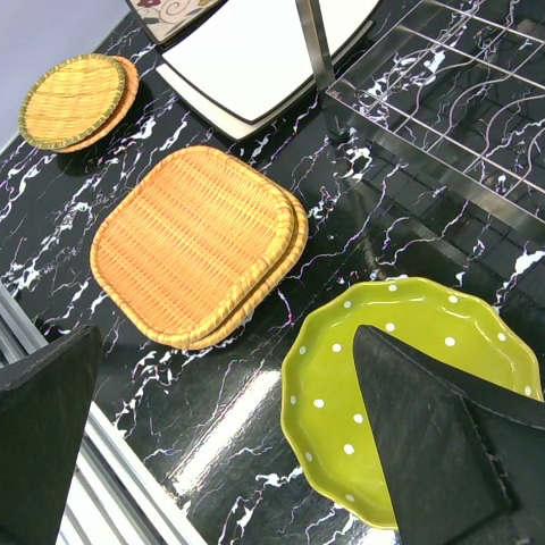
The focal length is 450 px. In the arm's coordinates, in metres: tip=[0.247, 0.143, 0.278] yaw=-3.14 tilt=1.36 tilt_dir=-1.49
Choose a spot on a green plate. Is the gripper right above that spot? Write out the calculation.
Green plate: pixel (452, 326)
Spot straight below the gripper: (342, 434)
Gap right in the image ≈ 0.099 m
Gap up in the image ≈ 0.078 m
Image right, in the arm's axes = (cos(yaw), sin(yaw)) = (cos(-3.14), sin(-3.14)) = (-1.000, -0.002)
Image up, in the arm's axes = (-sin(yaw), cos(yaw)) = (0.002, -1.000)
Move = gap right × image right + gap up × image up = 0.099 × (-1.000, -0.002) + 0.078 × (0.002, -1.000) = (-0.099, -0.078) m
Target = tip + move = (0.247, 0.143) + (-0.099, -0.078) = (0.148, 0.065) m
Length of the move = √((-0.099)² + (-0.078)²) = 0.126 m
Lined up (within 0.02 m)? 0.126 ≥ 0.02, so no
